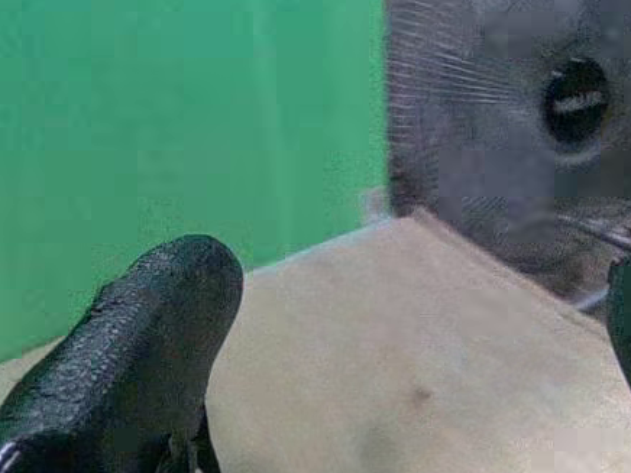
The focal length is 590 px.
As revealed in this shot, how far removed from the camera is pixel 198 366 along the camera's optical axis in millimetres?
87

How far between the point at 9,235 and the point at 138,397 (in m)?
0.316

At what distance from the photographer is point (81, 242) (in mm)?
366

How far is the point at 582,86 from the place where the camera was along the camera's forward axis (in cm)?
63.7

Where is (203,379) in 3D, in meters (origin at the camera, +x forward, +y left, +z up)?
(0.090, 0.016, -0.021)

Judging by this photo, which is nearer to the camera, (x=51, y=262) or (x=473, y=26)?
(x=51, y=262)

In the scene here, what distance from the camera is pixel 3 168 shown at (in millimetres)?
332

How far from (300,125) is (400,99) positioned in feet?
0.750

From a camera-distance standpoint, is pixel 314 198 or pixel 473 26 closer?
pixel 314 198

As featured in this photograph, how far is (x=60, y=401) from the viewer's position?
62mm

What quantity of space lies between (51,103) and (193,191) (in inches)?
3.80

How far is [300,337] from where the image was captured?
364mm

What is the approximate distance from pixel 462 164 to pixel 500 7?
0.558 ft

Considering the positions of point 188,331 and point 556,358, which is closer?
point 188,331

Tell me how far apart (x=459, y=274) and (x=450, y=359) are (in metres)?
0.086

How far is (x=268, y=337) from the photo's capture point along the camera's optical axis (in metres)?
0.369

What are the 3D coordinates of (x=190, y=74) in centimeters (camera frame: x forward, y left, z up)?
(35.9, 7.5, 9.7)

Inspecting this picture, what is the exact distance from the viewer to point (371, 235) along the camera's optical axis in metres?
0.457

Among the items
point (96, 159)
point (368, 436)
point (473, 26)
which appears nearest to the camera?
point (368, 436)

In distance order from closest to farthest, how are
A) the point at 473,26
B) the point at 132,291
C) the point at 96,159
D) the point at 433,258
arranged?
the point at 132,291
the point at 96,159
the point at 433,258
the point at 473,26

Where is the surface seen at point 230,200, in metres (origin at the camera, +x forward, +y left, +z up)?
(0.403, 0.056, 0.024)

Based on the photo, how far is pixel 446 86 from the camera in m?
0.603

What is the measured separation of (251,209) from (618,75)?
1.629 feet
